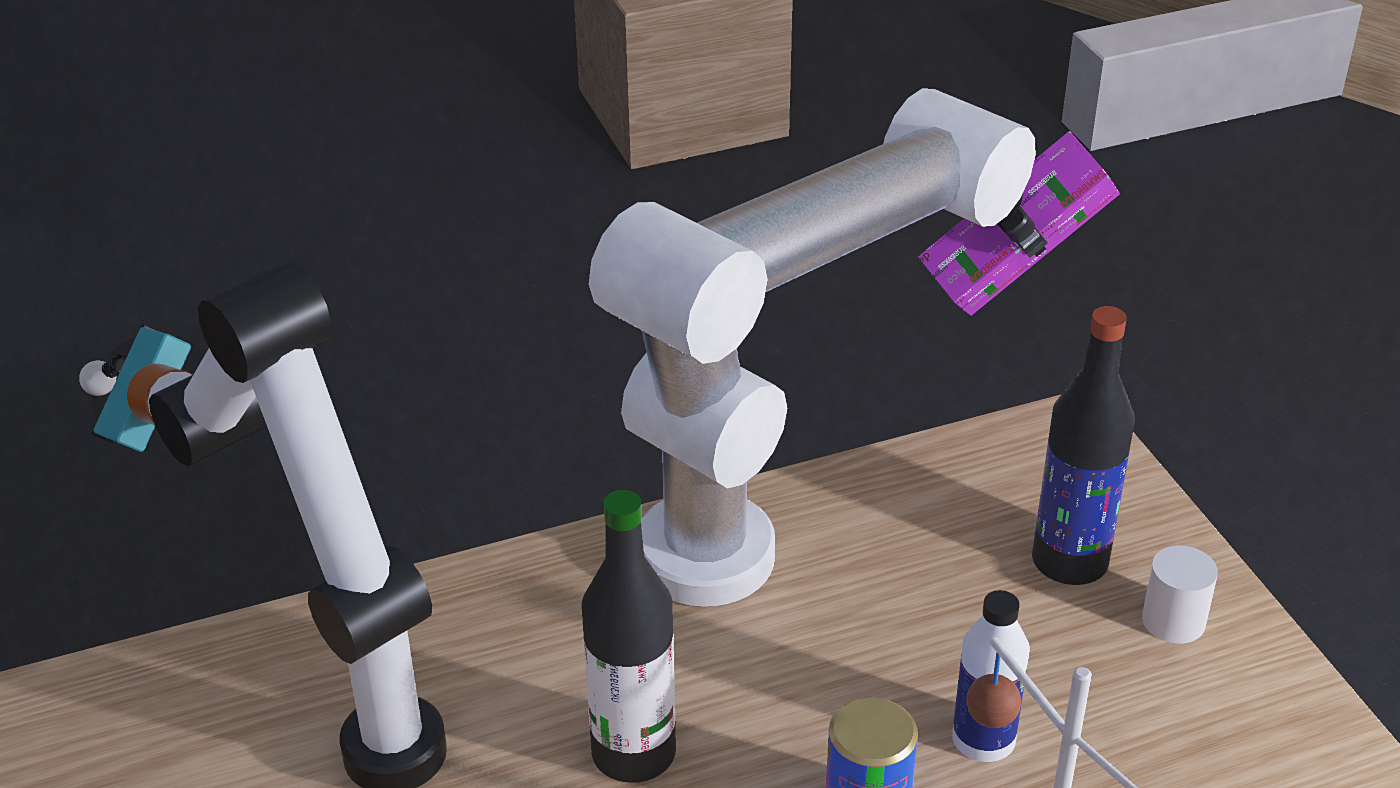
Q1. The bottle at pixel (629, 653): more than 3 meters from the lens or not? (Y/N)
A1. N

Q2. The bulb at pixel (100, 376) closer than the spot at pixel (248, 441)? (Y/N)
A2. Y

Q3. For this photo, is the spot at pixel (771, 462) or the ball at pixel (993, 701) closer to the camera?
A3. ball at pixel (993, 701)

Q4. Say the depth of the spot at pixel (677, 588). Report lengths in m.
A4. 1.83

